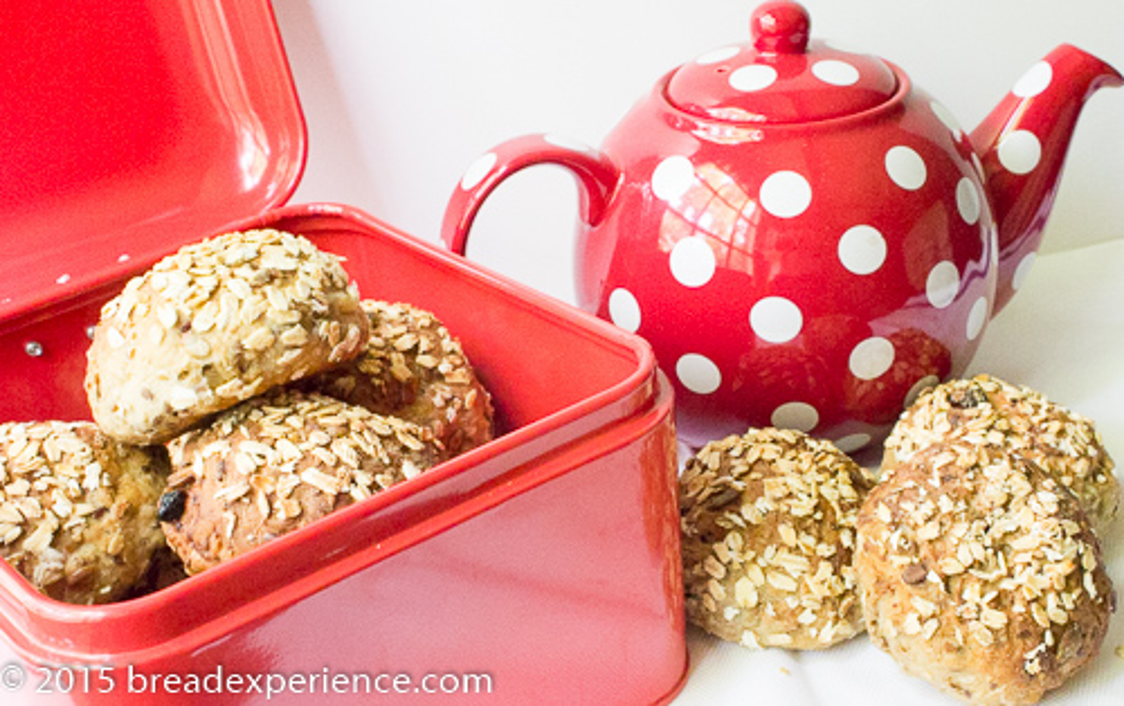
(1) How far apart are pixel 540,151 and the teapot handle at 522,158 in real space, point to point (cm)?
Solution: 0.7 centimeters
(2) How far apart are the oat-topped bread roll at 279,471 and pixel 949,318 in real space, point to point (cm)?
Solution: 26.5 centimeters
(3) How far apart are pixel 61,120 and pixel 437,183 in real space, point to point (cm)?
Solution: 18.8 centimeters
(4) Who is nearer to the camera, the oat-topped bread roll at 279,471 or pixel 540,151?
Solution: the oat-topped bread roll at 279,471
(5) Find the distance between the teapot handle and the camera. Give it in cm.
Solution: 67.1 centimeters
